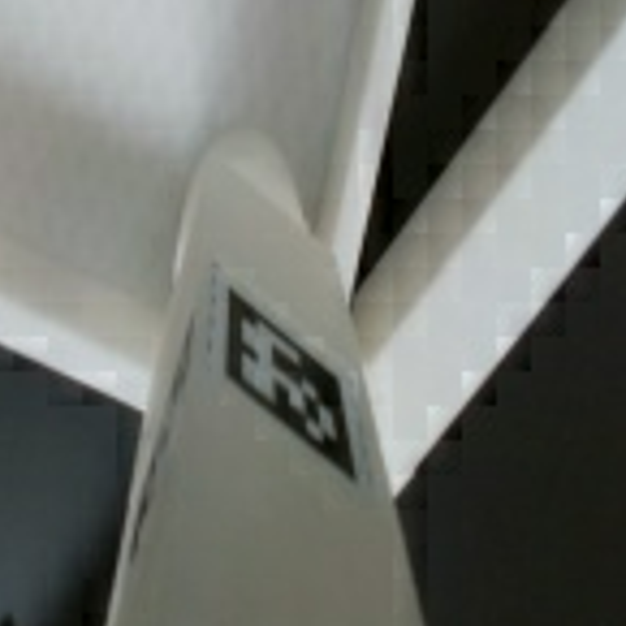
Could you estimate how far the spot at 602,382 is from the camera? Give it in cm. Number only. 21.0
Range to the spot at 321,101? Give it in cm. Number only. 18.1
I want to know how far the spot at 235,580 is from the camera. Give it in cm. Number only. 6.3
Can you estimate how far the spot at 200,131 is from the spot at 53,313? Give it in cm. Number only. 4.6
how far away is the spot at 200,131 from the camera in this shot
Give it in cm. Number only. 17.8
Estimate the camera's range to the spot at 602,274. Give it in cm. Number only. 20.4
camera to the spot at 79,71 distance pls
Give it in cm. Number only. 17.2
